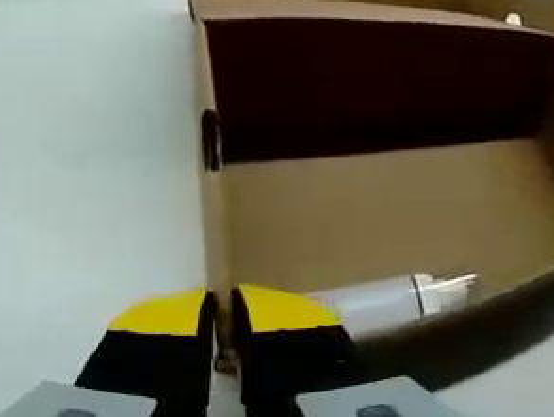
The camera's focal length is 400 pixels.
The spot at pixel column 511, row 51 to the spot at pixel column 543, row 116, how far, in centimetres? Somewhere around 8.5 centimetres.
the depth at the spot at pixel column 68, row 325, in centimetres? Somewhere near 18.4 centimetres.
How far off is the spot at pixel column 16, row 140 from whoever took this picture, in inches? The depth is 9.1 inches.
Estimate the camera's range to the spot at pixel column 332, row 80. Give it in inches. Maybe 8.9 inches.
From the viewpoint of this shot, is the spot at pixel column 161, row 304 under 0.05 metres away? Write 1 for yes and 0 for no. 0
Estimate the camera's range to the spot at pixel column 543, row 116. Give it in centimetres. 28.3 centimetres.
